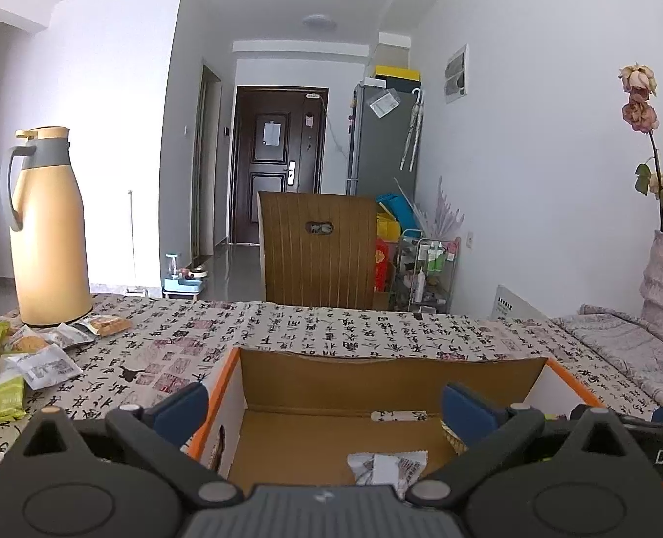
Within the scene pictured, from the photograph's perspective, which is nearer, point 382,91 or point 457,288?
point 457,288

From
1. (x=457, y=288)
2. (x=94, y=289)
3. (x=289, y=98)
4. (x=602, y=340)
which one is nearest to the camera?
(x=602, y=340)

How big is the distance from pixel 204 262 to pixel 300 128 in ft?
7.005

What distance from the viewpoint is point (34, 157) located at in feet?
1.305

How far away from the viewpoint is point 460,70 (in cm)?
194.4

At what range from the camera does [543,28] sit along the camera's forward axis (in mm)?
1065

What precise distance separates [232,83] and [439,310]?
3.767 meters

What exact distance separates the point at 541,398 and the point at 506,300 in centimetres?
123.2

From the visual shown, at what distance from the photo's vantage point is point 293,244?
112.3 cm

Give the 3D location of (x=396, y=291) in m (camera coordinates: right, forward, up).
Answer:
(0.391, 2.169, -0.135)

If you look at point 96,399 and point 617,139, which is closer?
point 96,399

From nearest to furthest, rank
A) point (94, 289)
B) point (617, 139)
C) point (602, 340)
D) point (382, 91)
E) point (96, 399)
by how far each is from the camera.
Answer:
point (96, 399) < point (602, 340) < point (617, 139) < point (94, 289) < point (382, 91)

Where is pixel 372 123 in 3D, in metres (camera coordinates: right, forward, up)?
(0.337, 2.852, 1.208)

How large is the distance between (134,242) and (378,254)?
183.8cm

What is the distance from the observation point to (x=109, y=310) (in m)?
0.534

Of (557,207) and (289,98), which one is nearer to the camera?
(557,207)

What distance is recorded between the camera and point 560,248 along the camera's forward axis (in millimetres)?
1105

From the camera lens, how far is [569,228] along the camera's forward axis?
1.056 metres

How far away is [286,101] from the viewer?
4.342 meters

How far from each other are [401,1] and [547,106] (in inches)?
85.14

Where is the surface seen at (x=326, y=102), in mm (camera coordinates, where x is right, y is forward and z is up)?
(-59, 4349, 2139)

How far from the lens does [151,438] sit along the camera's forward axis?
0.230 ft

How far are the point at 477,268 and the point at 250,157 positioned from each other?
355.2 centimetres
